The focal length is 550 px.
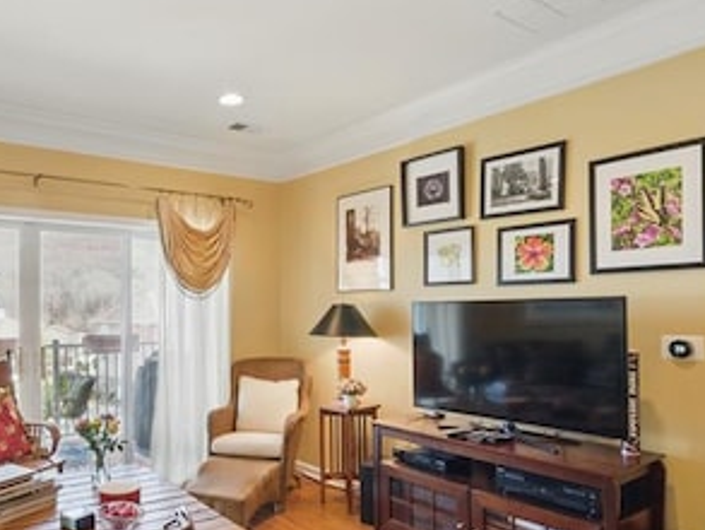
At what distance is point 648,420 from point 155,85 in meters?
3.06

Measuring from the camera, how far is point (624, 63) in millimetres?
3058

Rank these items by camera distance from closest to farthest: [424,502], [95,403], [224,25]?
[224,25] → [424,502] → [95,403]

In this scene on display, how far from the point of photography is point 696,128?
287 cm

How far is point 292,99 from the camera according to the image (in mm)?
3559

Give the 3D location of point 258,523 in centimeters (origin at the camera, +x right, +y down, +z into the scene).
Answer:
(-63, 167, 336)

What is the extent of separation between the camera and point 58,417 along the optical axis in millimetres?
3378

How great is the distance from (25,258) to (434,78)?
9.20 ft

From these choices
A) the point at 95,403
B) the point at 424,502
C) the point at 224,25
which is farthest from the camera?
the point at 95,403

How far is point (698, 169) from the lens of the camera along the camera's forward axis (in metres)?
2.84

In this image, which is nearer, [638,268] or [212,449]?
[638,268]

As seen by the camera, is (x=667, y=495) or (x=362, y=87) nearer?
(x=667, y=495)

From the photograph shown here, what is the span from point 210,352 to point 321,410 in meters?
1.00

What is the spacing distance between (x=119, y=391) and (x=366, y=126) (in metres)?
2.64

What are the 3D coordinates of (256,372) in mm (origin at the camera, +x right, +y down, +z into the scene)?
(-790, 845, 4164)

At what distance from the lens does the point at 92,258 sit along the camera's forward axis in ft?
12.0

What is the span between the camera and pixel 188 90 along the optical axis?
10.6 ft

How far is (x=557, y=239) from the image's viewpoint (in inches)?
128

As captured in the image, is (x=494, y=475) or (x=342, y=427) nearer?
(x=494, y=475)

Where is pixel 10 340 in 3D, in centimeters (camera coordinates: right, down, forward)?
(-230, 51, 321)

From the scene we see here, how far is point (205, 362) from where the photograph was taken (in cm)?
411

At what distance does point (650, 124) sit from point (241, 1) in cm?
195

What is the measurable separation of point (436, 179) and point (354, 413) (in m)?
1.59
